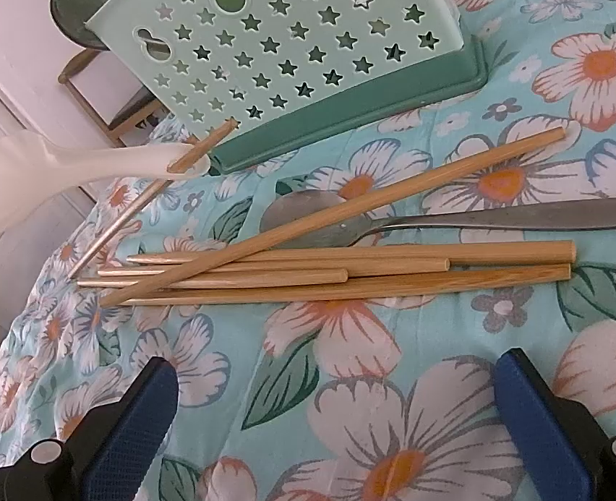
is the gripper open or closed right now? it's open
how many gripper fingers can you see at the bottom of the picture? two fingers
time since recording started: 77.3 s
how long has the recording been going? it's been going for 77.3 seconds.
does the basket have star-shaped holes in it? yes, its side is covered in little star cutouts.
I need to know: is the mint-green perforated caddy at <293, 10> over 10 cm from the camera? yes
